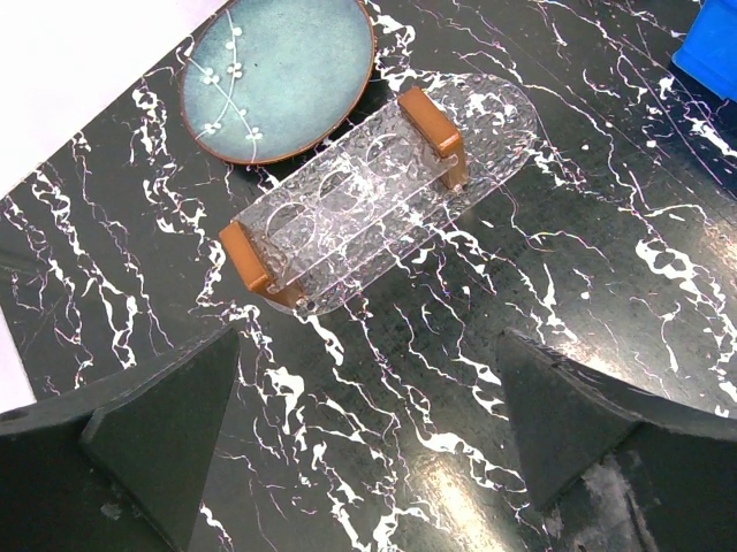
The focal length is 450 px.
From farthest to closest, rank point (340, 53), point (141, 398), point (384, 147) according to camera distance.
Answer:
point (340, 53), point (384, 147), point (141, 398)

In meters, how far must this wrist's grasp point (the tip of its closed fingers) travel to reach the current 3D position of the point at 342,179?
0.218

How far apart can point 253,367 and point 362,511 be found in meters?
0.152

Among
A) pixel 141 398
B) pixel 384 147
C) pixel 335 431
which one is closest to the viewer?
pixel 141 398

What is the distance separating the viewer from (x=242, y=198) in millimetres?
451

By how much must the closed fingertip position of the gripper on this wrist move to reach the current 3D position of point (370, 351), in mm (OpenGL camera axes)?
(2, -41, -231)

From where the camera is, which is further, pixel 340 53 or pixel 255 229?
pixel 340 53

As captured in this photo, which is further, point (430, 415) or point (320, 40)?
point (320, 40)

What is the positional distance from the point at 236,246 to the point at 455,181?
18.1cm

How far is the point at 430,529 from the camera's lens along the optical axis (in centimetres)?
33.6

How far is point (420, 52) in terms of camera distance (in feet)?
1.430

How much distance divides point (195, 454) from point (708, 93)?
44.3 centimetres

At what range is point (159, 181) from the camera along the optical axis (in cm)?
48.5

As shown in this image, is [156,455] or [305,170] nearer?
[156,455]

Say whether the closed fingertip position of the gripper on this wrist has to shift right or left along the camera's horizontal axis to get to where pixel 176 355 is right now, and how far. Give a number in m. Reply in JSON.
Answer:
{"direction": "left", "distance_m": 0.046}

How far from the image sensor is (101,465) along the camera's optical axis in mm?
75

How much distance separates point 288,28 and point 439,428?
1.403 feet

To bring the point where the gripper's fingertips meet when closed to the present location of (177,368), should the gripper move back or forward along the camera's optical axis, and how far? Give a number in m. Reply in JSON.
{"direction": "back", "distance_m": 0.045}

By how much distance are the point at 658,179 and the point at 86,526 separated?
408 millimetres

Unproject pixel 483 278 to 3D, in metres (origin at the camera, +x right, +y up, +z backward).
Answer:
(0.093, 0.001, -0.369)

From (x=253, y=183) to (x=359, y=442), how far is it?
269 mm

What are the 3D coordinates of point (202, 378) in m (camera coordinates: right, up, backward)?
(-0.045, -0.026, -0.118)

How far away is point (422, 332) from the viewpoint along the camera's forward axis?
372 millimetres

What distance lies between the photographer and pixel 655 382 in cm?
31.9

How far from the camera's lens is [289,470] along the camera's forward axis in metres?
0.374

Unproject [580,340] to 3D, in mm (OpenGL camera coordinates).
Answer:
(160, -46, -339)

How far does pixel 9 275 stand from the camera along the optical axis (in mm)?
512
